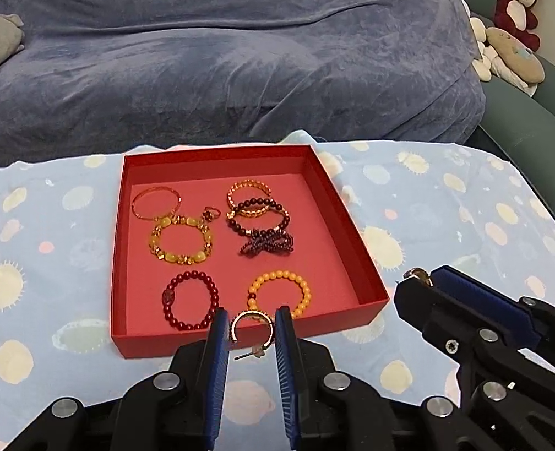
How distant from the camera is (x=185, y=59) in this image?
0.826m

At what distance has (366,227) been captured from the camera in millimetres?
401

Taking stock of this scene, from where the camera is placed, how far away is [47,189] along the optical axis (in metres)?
0.381

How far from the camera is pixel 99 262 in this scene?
32.4cm

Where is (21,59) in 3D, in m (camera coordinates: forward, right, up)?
(0.775, -0.823, 0.553)

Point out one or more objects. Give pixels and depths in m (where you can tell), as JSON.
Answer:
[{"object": "orange bead bracelet", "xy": [279, 296]}, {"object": "small ring", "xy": [210, 213]}, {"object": "velvety blue throw", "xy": [195, 36], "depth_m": 0.943}, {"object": "thin gold bangle", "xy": [157, 202]}, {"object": "gold hoop earring", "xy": [249, 324]}, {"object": "red tray", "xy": [360, 256], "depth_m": 0.336}]

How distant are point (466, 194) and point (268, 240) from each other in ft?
1.228

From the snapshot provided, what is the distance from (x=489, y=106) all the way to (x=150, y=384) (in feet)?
4.767

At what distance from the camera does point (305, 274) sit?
0.357 metres

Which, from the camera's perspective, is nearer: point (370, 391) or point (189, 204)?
point (370, 391)

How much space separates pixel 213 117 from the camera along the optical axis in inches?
34.56

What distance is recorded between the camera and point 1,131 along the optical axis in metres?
0.680

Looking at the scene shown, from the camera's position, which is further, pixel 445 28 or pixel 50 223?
pixel 445 28

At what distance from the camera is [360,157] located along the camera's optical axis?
0.530 metres

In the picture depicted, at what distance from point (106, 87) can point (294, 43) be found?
63.6 cm

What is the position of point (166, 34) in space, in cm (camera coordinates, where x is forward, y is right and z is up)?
(94.1, -35.1, 62.7)

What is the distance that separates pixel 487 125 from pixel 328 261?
3.691 ft

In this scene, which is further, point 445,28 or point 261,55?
point 445,28
